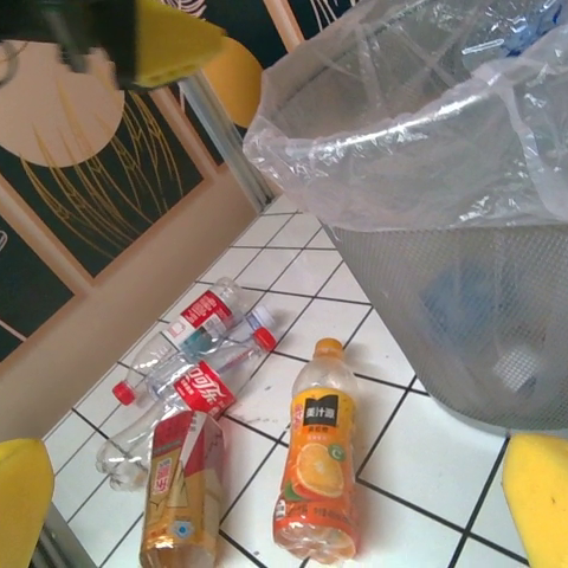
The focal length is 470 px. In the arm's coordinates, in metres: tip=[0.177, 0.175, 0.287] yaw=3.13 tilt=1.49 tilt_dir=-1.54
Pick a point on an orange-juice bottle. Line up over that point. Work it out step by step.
Orange-juice bottle: at (315, 511)
Going straight down, the gripper lands: below the image
Error right in the image ≈ -0.084 m
Error up in the image ≈ 0.137 m
Image right, in the arm's axes = (cos(yaw), sin(yaw)) = (cos(3.13), sin(3.13)) = (-1.000, 0.012)
Image up, in the arm's axes = (-sin(yaw), cos(yaw)) = (-0.012, -1.000)
Move = error right * image right + error up * image up = -0.084 * (-1.000, 0.012) + 0.137 * (-0.012, -1.000) = (0.082, -0.138) m
Target = tip + move = (0.177, 0.175) + (0.082, -0.138) = (0.259, 0.037) m
Distance to move = sqrt(0.082^2 + (-0.138)^2) = 0.161 m
Lined up already (within 0.02 m)? 0.161 >= 0.02, so no
